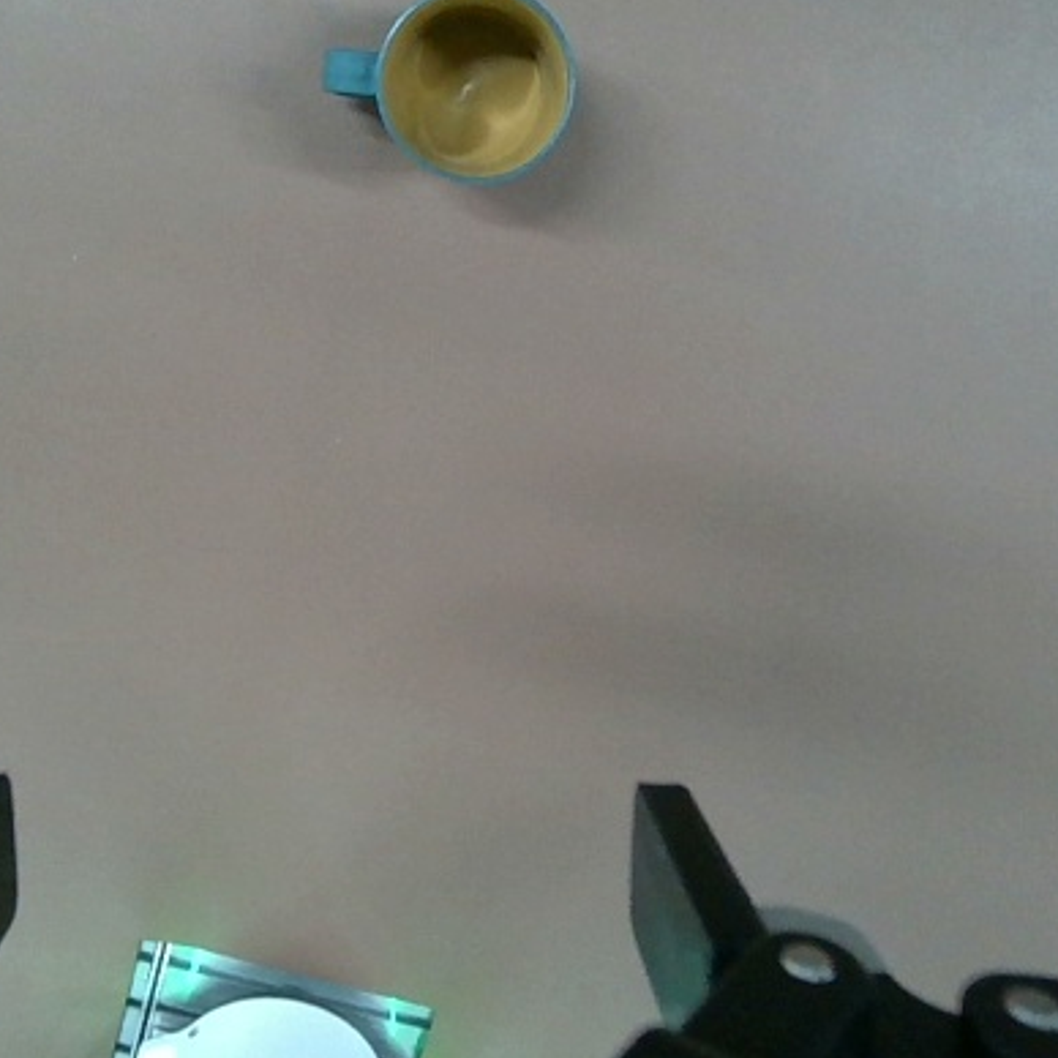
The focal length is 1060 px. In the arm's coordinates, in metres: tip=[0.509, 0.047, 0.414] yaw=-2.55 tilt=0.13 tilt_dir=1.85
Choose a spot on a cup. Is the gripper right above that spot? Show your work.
Cup: at (470, 77)
Spot straight below the gripper: (406, 344)
Gap right in the picture ~ 0.033 m
Gap up in the picture ~ 0.137 m
Picture right, in the arm's axes = (cos(yaw), sin(yaw)) = (cos(-2.55), sin(-2.55)) = (-0.830, -0.558)
Picture up, in the arm's axes = (-sin(yaw), cos(yaw)) = (0.558, -0.830)
Move = gap right * picture right + gap up * picture up = 0.033 * (-0.830, -0.558) + 0.137 * (0.558, -0.830) = (0.049, -0.132) m
Goal = tip + move = (0.509, 0.047) + (0.049, -0.132) = (0.558, -0.085) m
Length of the move = sqrt(0.049**2 + (-0.132)**2) = 0.141 m
Lined up (within 0.02 m)? 0.141 >= 0.02, so no
